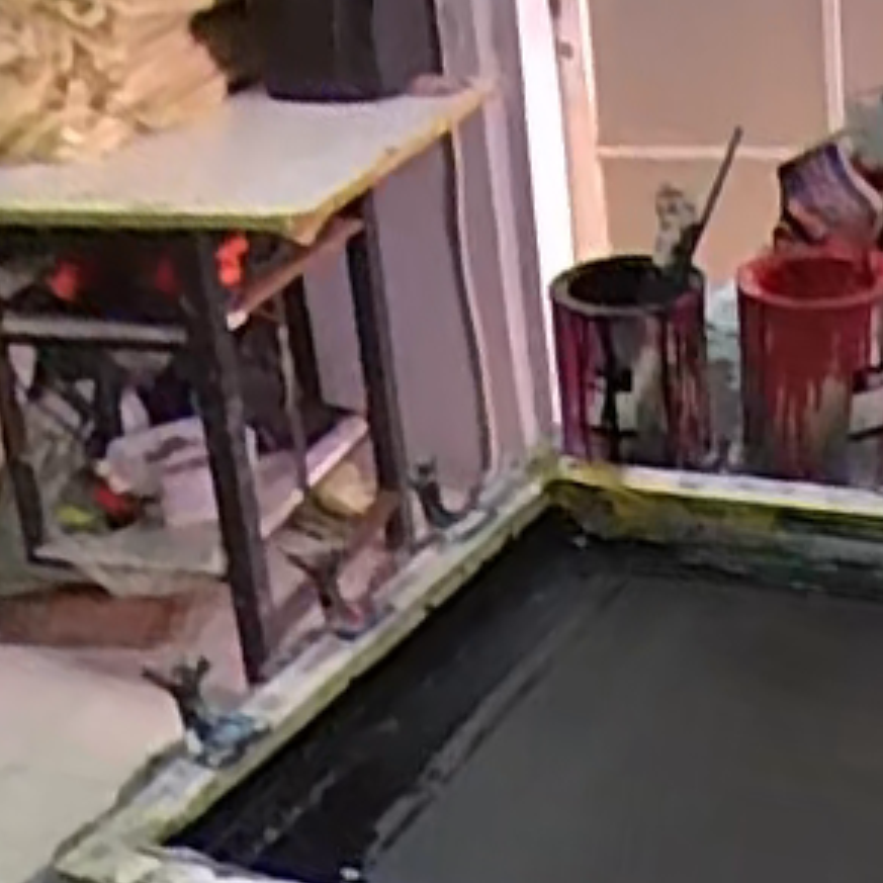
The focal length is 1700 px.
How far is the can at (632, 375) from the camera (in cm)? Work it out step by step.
Edges: (632, 254), (632, 462)
Real span ≈ 14.8 cm
Apparent span = 462 − 254 = 208 px
Depth = focal length × real span / apparent span = 1700 × 14.8 / 208 = 121.0 cm
